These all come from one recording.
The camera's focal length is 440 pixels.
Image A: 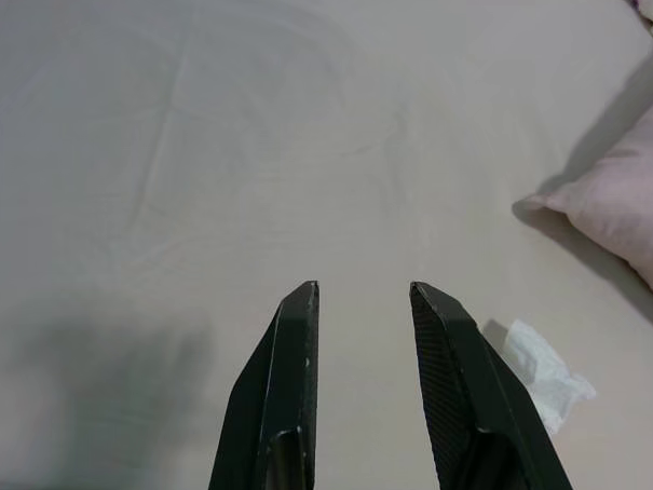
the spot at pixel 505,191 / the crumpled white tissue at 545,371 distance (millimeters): 184
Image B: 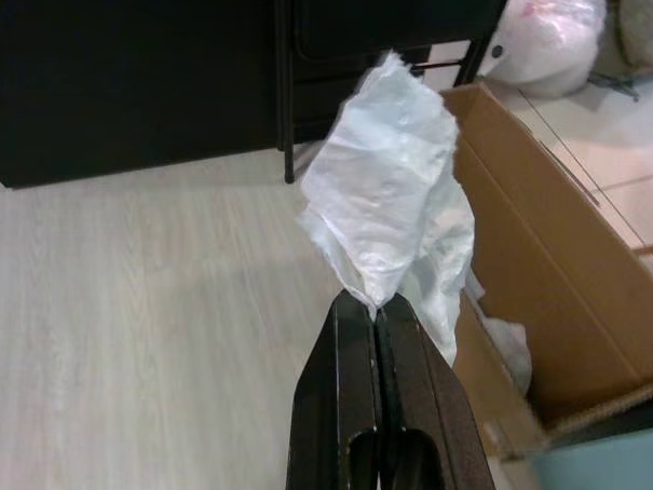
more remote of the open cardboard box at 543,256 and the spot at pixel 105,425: spot at pixel 105,425
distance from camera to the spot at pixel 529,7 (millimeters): 1058
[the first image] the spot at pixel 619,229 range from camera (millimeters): 368
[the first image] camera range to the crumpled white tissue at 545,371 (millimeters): 347
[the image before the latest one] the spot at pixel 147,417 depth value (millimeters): 326
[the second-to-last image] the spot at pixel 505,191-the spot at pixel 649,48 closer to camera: spot at pixel 505,191
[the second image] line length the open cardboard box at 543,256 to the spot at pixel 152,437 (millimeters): 666
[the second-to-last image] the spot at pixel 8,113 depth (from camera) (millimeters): 460
